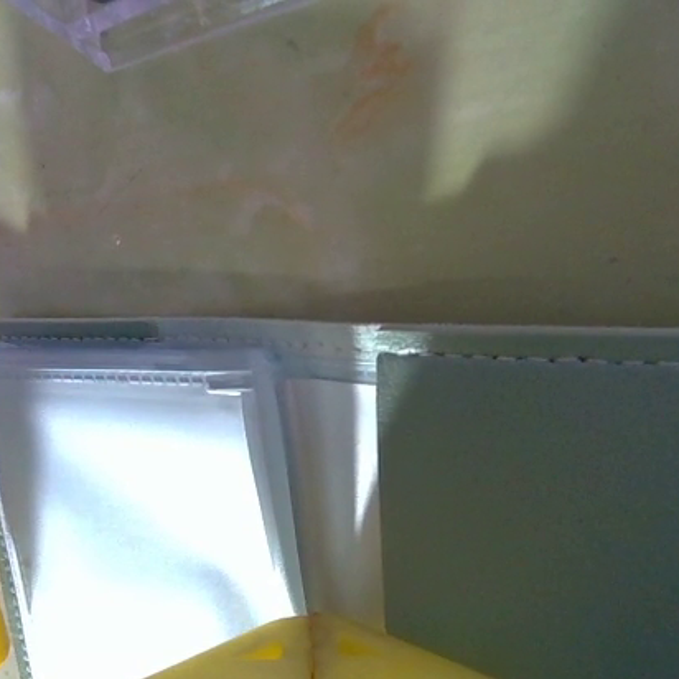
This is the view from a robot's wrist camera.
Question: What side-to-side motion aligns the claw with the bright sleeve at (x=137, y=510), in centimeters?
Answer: left: 2.8 centimeters

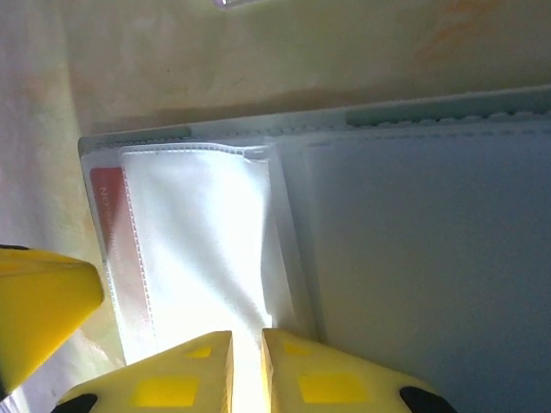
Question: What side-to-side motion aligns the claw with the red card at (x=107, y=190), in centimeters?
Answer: left: 4.6 centimeters

